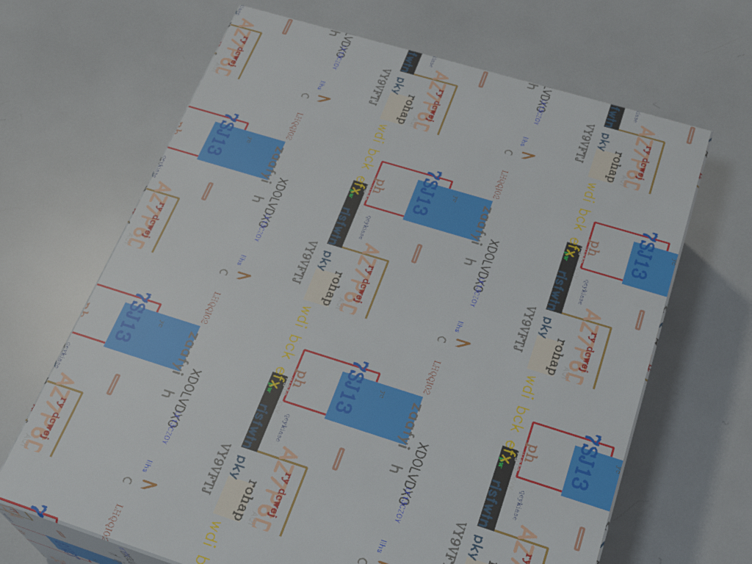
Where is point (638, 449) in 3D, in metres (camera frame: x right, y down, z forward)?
(0.086, 0.054, 0.391)

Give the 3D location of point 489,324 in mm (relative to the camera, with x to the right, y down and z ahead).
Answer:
(32, 12, 342)

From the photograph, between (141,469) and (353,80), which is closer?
(141,469)

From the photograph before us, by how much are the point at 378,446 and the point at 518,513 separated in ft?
0.136

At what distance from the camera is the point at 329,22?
47.5 cm

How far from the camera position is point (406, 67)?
38.5 cm

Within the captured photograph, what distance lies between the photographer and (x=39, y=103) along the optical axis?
0.458 m

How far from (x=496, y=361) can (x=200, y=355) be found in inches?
3.29

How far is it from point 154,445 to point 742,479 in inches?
7.43

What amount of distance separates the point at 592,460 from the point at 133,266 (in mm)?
143

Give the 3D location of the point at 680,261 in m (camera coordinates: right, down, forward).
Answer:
(0.107, -0.007, 0.423)

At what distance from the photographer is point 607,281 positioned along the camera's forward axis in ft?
1.142

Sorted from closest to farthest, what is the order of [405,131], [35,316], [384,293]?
[384,293] → [405,131] → [35,316]

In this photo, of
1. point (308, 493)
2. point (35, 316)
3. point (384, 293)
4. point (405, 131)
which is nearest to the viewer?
point (308, 493)

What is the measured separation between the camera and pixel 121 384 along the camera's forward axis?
335 mm

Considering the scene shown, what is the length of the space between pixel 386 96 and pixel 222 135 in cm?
5.3

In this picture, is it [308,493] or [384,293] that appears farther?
[384,293]

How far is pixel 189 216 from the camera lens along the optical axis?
1.183ft

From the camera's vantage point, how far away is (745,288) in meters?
0.417

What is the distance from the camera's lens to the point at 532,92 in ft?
1.246

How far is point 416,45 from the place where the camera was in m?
0.469

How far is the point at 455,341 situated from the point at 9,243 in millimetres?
181

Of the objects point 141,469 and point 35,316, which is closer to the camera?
point 141,469
